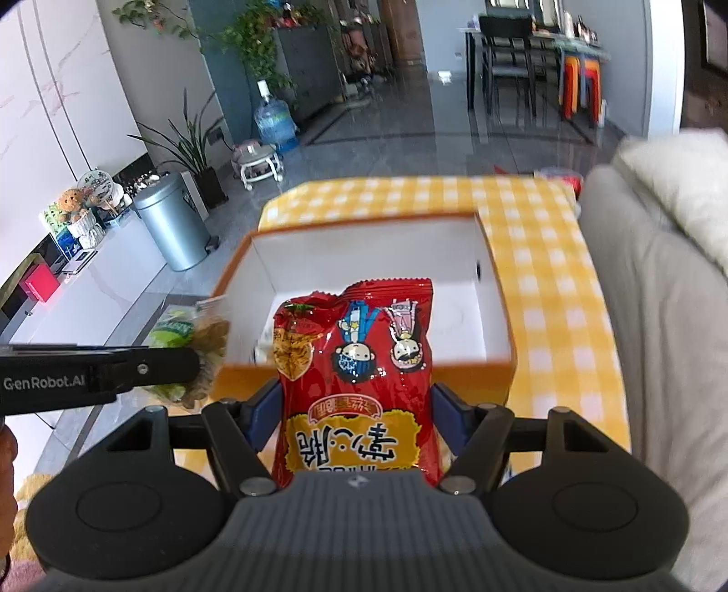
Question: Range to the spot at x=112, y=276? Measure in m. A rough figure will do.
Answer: 1.20 metres

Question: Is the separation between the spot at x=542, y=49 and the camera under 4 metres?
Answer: Yes

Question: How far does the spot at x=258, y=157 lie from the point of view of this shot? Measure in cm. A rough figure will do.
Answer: 181 centimetres

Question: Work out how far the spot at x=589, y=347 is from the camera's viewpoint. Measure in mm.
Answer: 336 millimetres

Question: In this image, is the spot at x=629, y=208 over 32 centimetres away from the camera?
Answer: Yes

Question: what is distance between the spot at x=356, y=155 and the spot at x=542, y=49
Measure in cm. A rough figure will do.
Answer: 220 centimetres

